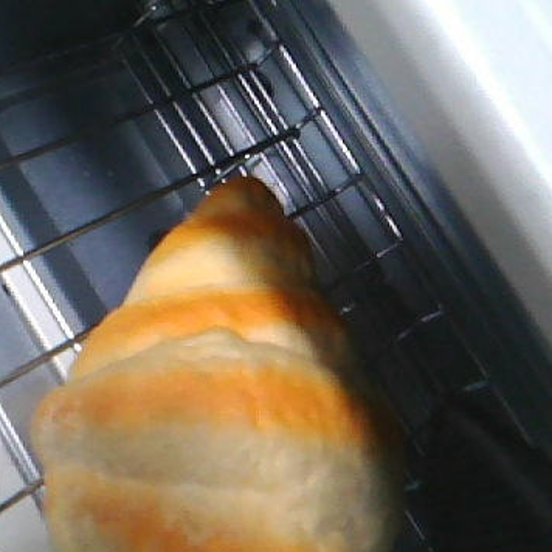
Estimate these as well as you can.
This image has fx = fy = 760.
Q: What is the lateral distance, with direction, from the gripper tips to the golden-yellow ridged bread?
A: Left by 2 mm.
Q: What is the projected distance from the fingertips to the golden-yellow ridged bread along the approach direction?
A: 16 mm.
